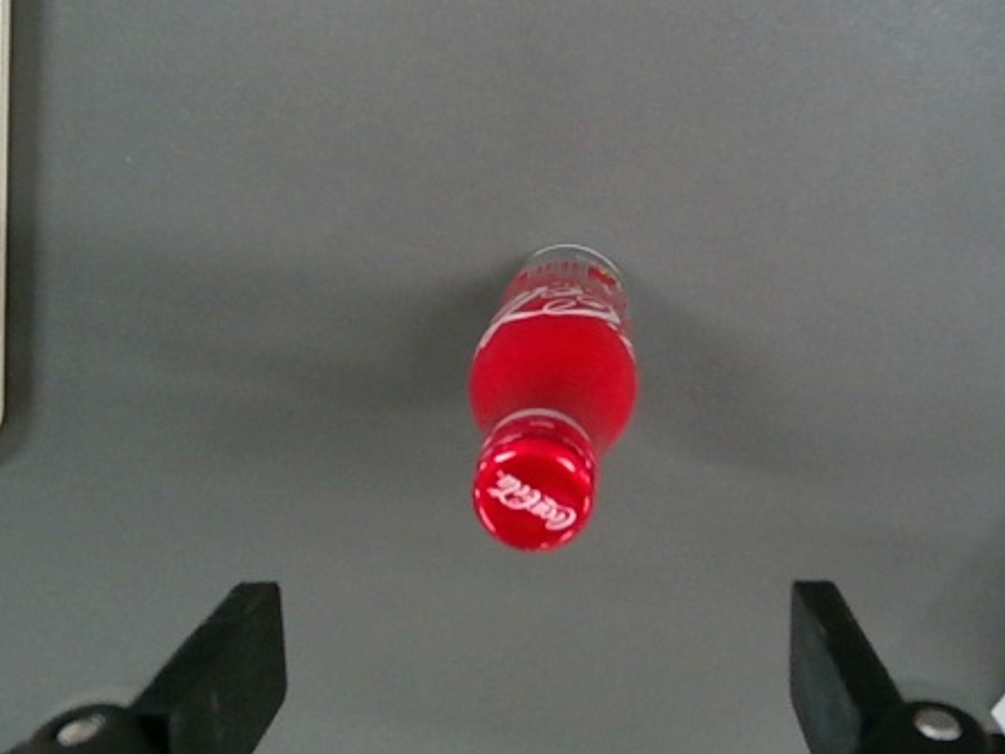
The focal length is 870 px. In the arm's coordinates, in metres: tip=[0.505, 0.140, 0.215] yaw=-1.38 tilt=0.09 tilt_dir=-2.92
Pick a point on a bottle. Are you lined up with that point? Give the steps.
Bottle: at (555, 362)
Spot straight below the gripper: (539, 497)
Gap right in the picture ≈ 0.002 m
Gap up in the picture ≈ 0.016 m
Picture right, in the arm's axes = (cos(yaw), sin(yaw)) = (cos(-1.38), sin(-1.38)) = (0.190, -0.982)
Picture up, in the arm's axes = (-sin(yaw), cos(yaw)) = (0.982, 0.190)
Move = gap right × picture right + gap up × picture up = 0.002 × (0.190, -0.982) + 0.016 × (0.982, 0.190) = (0.016, 0.001) m
New position = tip + move = (0.505, 0.140) + (0.016, 0.001) = (0.521, 0.141) m
Distance to move = √(0.016² + 0.001²) = 0.016 m
Lined up (within 0.02 m)? 0.016 < 0.02, so yes
